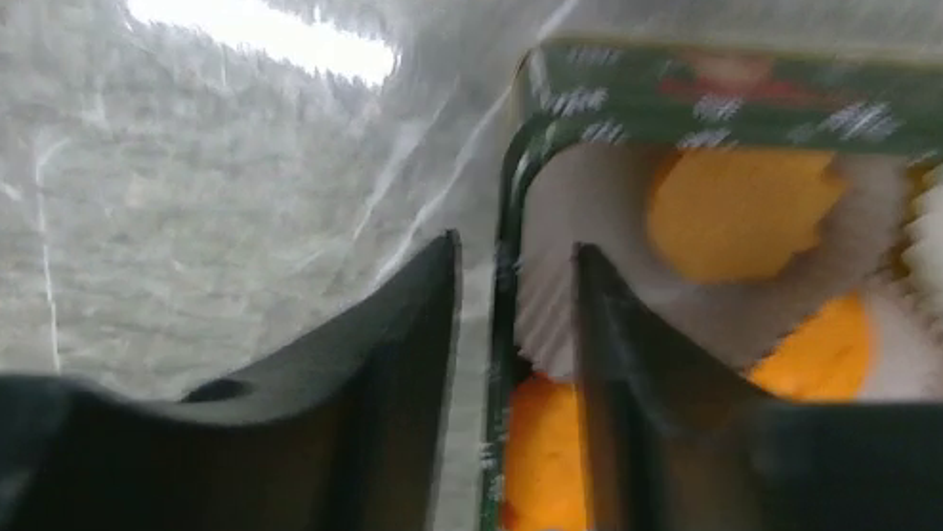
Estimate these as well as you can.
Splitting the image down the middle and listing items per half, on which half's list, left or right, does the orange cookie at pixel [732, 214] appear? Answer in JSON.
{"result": "right"}

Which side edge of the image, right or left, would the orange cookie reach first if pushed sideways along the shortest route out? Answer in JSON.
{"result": "right"}

